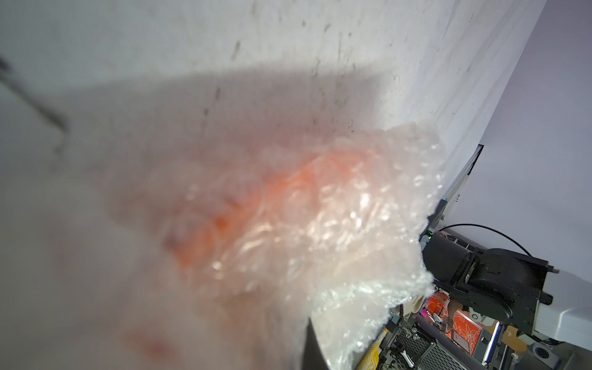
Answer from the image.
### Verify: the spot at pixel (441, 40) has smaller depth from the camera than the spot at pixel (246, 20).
No.

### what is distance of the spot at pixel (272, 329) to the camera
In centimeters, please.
About 6.8 cm.

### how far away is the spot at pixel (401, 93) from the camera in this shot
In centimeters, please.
About 9.8 cm.

